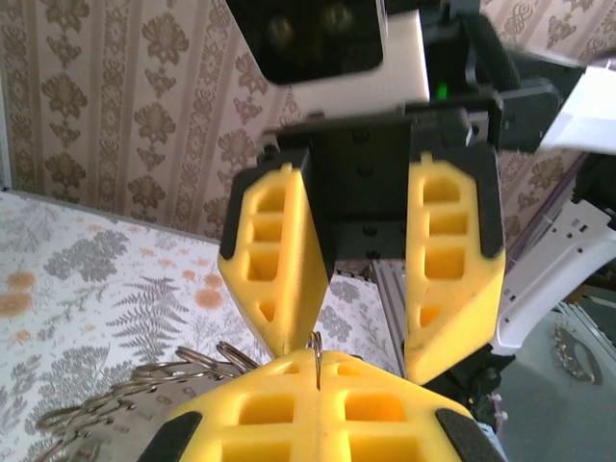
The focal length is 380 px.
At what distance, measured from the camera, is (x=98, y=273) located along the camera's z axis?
0.533 metres

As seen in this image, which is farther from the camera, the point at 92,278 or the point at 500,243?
the point at 92,278

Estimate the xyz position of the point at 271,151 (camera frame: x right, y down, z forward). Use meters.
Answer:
(-0.016, -0.033, 0.156)

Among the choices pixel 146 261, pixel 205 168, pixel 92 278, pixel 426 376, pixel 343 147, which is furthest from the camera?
pixel 205 168

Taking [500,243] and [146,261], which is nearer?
[500,243]

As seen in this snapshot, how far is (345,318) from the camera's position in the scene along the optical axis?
2.072ft

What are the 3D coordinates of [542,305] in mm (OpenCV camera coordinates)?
(258, 83, 415)

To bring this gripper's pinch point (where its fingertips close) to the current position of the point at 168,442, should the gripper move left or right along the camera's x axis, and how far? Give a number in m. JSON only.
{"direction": "left", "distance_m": 0.024}

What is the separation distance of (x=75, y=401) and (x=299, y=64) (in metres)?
0.426

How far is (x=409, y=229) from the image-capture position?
109mm

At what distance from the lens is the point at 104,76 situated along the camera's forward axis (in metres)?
0.581

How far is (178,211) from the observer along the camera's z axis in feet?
2.357

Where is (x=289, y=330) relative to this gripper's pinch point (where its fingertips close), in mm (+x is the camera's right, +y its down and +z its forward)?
(-8, -6, 13)

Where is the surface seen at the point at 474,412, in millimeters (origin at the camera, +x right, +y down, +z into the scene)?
(220, 244, 502)

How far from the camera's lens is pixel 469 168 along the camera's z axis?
114 mm

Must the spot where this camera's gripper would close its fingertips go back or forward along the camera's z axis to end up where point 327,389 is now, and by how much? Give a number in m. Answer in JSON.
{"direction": "back", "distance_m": 0.022}

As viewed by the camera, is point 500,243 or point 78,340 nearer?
point 500,243

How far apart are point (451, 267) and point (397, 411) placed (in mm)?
49

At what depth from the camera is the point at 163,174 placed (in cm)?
67.6

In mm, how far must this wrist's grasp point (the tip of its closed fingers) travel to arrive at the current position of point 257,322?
23

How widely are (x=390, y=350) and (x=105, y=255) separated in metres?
0.468

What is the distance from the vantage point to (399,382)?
0.240 feet

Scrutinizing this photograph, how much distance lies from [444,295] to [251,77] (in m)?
0.573

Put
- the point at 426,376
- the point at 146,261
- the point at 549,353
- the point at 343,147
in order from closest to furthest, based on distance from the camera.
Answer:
the point at 426,376 < the point at 343,147 < the point at 146,261 < the point at 549,353

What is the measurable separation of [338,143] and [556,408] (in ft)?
2.305

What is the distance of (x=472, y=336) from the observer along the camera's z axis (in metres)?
0.101

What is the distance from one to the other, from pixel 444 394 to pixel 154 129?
604 millimetres
